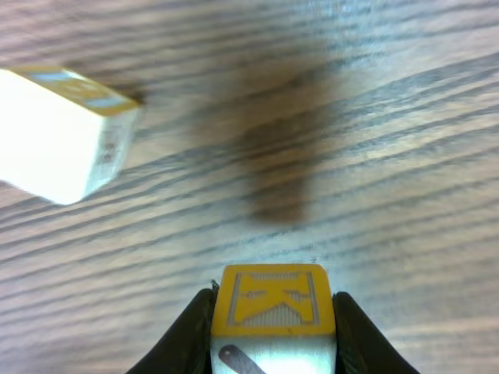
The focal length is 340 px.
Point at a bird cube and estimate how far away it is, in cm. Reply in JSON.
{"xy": [51, 136], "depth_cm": 9.3}
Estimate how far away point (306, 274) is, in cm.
9.2
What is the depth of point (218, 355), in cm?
7.6
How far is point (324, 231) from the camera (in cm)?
13.7
